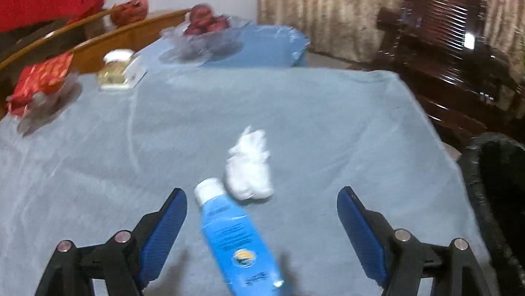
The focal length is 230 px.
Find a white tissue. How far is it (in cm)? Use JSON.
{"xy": [248, 170], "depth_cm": 21.9}
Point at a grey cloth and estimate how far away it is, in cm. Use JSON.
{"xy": [106, 164], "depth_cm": 26.9}
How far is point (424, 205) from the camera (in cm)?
19.9
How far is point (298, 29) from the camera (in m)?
2.15
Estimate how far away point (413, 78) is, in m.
1.00
